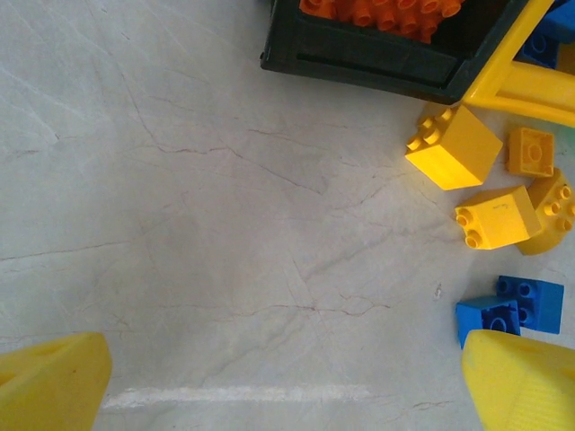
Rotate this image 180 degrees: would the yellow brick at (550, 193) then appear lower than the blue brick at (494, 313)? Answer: Yes.
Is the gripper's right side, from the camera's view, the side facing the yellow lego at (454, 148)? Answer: Yes.
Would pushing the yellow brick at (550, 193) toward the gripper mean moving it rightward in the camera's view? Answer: No.
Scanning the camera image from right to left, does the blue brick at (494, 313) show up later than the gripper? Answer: No.
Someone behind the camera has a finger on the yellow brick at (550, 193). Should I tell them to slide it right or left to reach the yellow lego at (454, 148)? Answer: Left.
